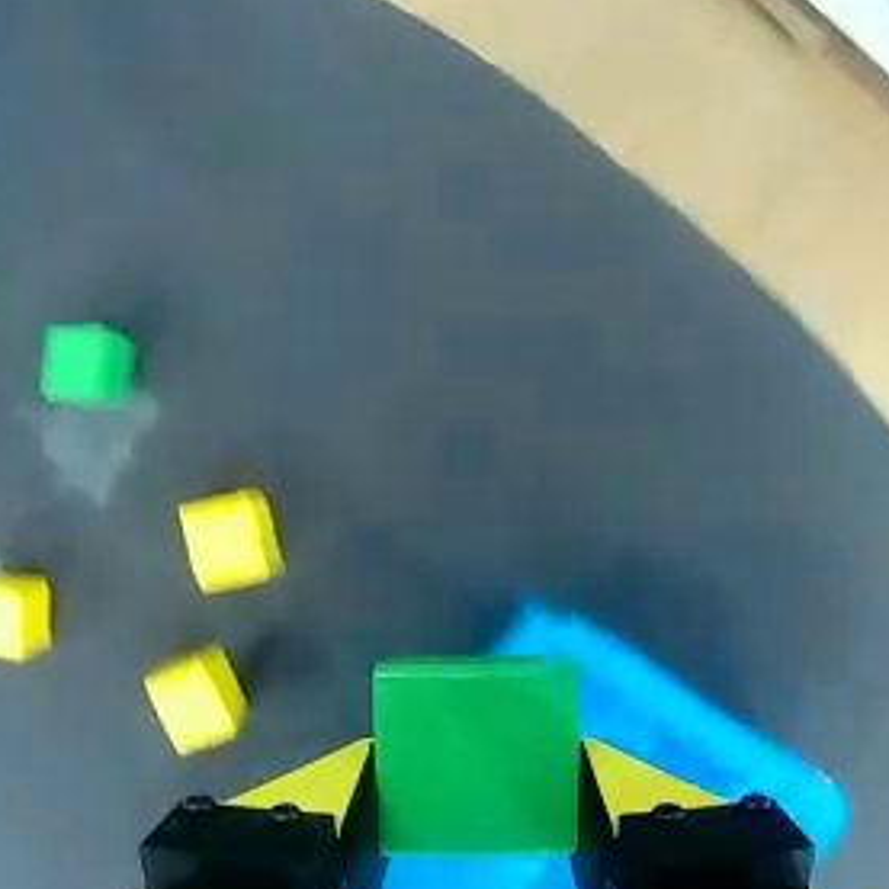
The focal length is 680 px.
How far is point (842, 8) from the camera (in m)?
0.881
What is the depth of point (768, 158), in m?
1.029
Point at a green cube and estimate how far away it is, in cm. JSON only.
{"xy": [476, 755], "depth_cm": 10.3}
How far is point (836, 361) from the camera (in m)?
0.303
